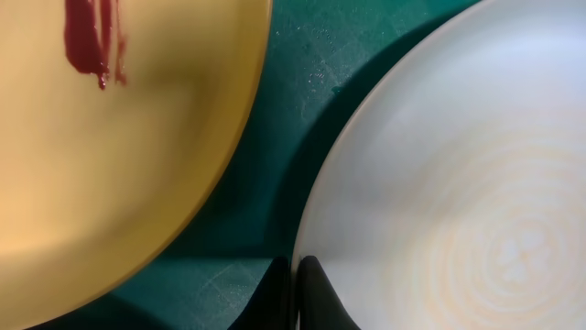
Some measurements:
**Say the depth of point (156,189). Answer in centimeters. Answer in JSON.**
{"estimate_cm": 9.0}

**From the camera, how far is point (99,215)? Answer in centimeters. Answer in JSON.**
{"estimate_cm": 9.1}

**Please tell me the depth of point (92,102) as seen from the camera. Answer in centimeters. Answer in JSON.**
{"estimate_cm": 8.5}

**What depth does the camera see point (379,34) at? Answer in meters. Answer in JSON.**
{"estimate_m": 0.096}

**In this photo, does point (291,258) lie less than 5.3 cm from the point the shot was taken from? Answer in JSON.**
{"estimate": false}

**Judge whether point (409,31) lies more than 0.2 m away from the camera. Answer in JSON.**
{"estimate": false}

